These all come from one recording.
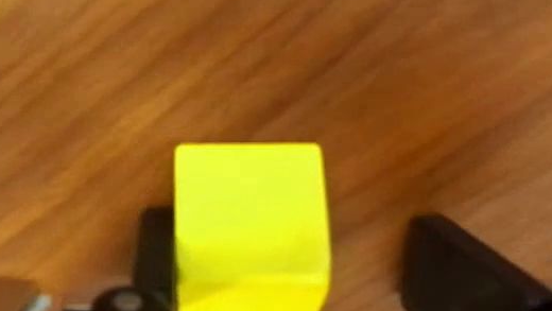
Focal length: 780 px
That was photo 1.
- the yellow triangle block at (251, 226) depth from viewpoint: 6 inches
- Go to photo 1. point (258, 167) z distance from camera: 6 inches
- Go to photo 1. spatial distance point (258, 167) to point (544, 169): 2 inches
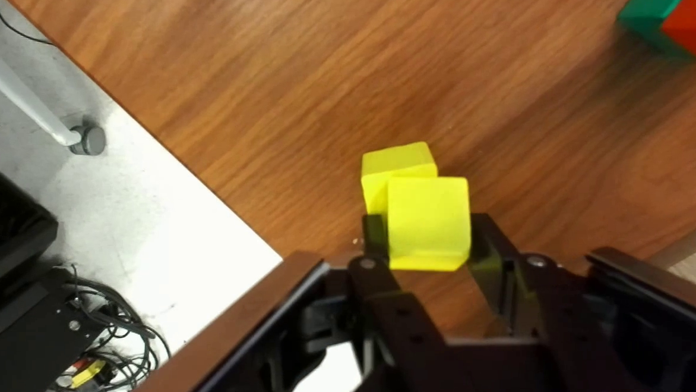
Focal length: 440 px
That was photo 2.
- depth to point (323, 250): 5 inches
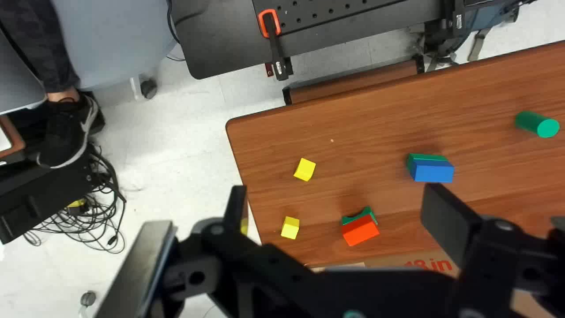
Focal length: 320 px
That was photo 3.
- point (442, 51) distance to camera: 38 inches
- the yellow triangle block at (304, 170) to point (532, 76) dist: 16 inches
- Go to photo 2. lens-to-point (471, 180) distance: 8 inches
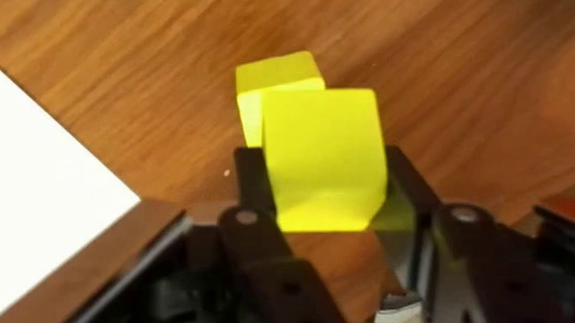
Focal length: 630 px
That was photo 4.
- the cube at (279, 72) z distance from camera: 9 inches
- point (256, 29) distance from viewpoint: 9 inches
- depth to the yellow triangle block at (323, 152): 6 inches
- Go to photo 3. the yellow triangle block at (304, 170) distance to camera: 24 inches
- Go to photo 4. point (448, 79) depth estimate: 10 inches
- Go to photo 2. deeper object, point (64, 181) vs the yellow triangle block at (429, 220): Point (64, 181)
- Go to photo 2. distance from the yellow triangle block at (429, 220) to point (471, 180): 2 inches
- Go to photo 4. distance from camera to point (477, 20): 9 inches
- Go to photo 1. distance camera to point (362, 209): 7 inches
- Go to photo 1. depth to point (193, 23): 6 inches
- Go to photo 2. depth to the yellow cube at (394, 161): 7 inches
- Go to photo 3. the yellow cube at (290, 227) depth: 26 inches
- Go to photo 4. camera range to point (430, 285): 5 inches
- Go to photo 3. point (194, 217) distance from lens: 64 inches
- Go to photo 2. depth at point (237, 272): 45 inches
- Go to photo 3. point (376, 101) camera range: 22 inches
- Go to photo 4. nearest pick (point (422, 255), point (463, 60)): Point (422, 255)
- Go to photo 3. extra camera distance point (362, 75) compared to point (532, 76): 26 inches
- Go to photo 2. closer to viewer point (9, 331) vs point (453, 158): Point (453, 158)
